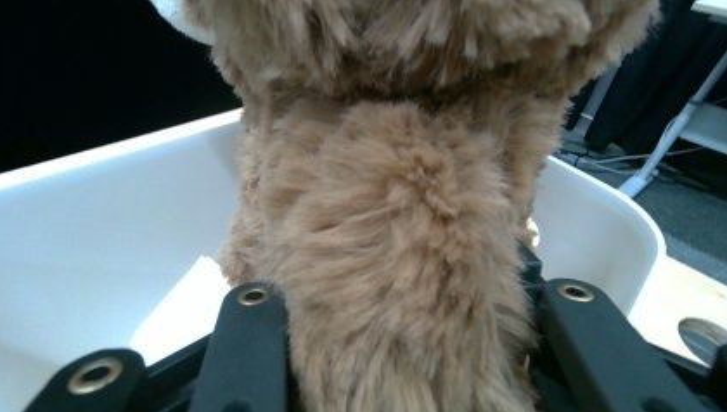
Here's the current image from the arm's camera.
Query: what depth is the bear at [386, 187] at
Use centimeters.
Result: 6.5 cm
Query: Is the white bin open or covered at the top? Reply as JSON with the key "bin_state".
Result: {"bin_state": "open"}
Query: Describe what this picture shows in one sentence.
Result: A robot gripper with black fingers is around a fluffy brown plush toy, with a white bin behind it.
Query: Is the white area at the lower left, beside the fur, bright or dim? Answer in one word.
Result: Bright
